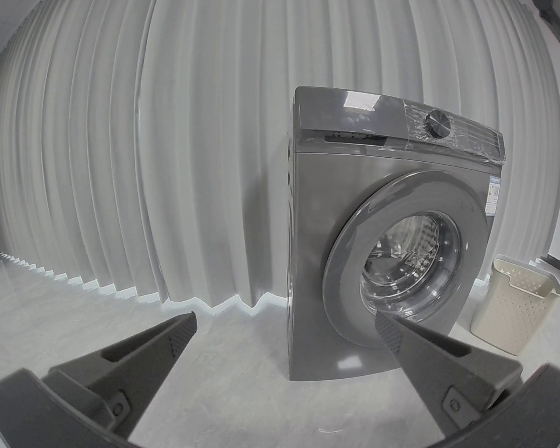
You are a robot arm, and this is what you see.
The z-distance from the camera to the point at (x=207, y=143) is 68.8 centimetres.
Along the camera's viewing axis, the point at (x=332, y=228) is 37.1 centimetres out.
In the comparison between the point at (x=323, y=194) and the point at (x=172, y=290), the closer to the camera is the point at (x=323, y=194).
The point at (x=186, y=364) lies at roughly 59.0 centimetres from the camera.
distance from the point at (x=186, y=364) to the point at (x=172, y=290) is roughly 40.9 centimetres
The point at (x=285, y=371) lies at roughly 59.3 centimetres from the camera.
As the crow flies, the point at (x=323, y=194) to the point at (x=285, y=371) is 64.8 centimetres.
